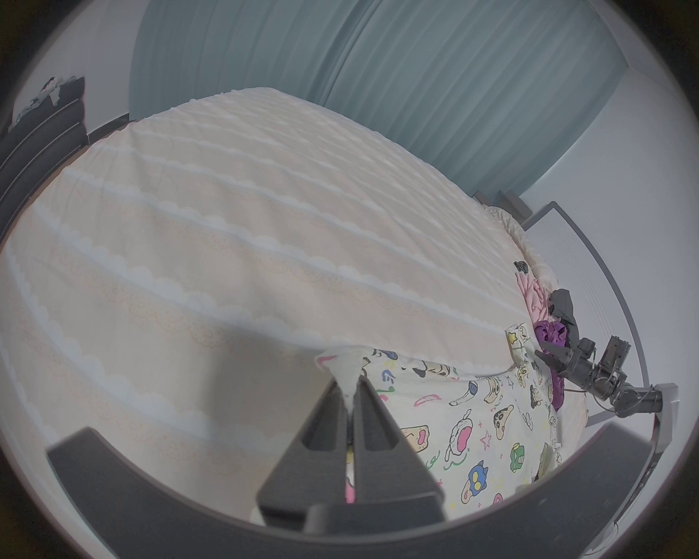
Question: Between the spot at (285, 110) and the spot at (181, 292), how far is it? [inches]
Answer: Roughly 25.1 in.

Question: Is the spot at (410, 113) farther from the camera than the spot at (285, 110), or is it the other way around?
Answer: The spot at (410, 113).

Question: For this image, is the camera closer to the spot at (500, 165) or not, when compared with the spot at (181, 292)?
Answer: Nope.

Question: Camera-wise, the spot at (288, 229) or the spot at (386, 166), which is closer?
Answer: The spot at (288, 229).

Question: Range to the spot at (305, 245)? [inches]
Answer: Roughly 7.4 in.

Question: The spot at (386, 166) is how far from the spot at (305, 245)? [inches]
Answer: Roughly 16.5 in.

